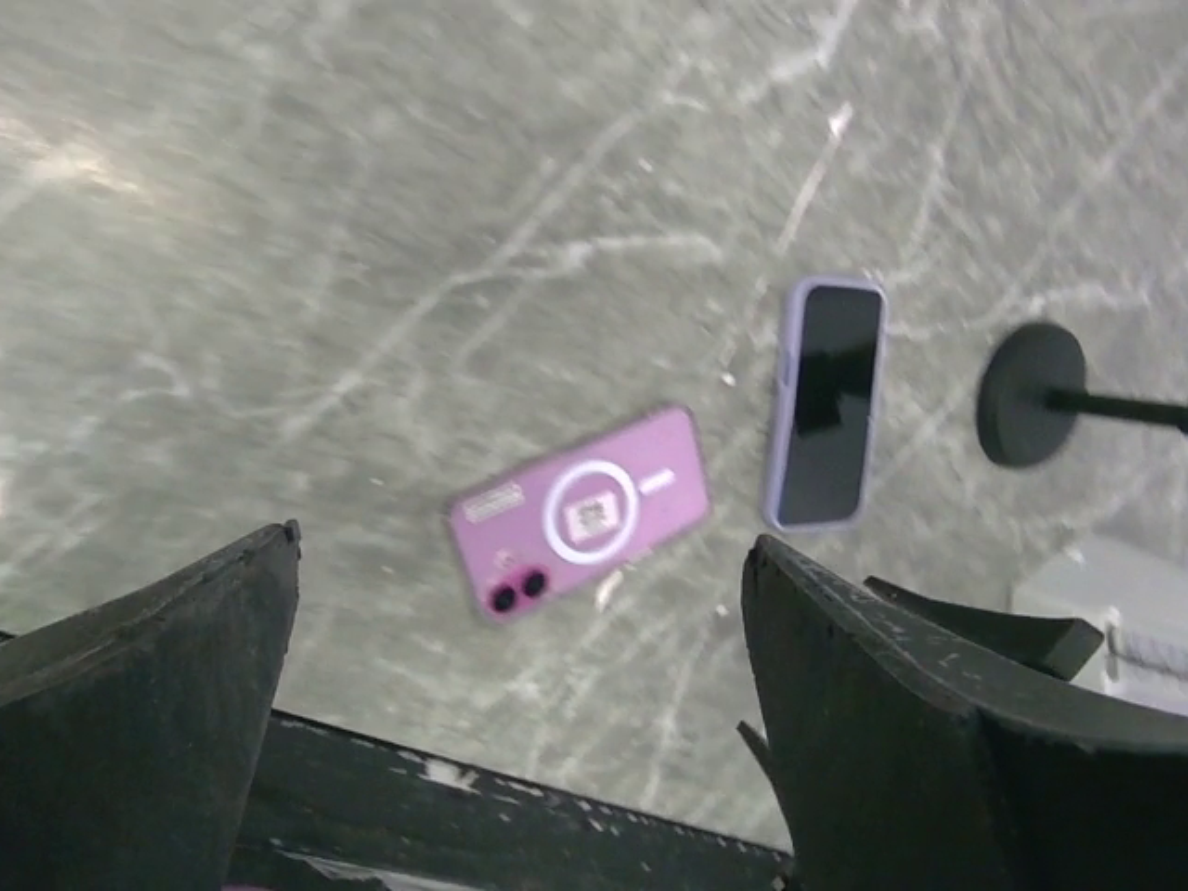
Query: Along its longest axis, how long is the phone case at [568, 518]? Tell me briefly.
Result: 5.8 in or so.
Query: checking depth order, the phone case at [568, 518] or the stand at [1033, 400] nearer the camera? Tell me briefly.
Result: The nearer one is the phone case.
